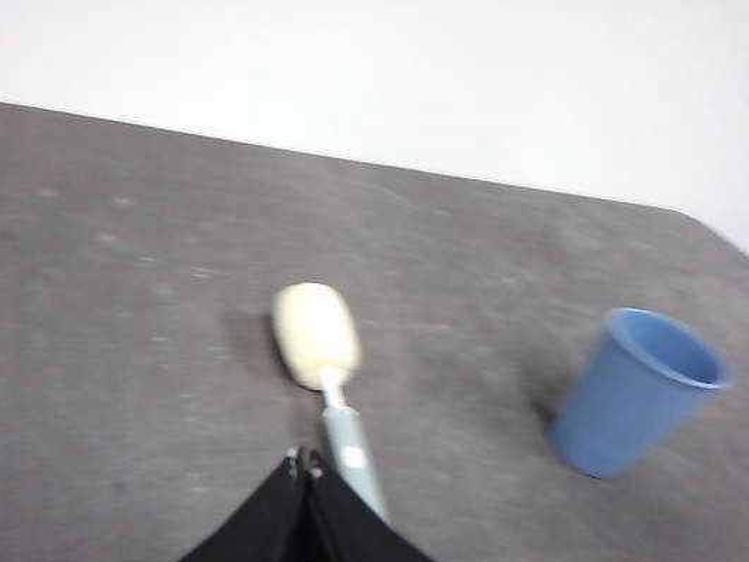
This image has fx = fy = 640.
Using column numbers that increase to the right, is the column of the cup the bigger number compared with the grey handle?
Yes.
To move the view from the cup over to the grey handle, should the frame pan right or left?
Left.
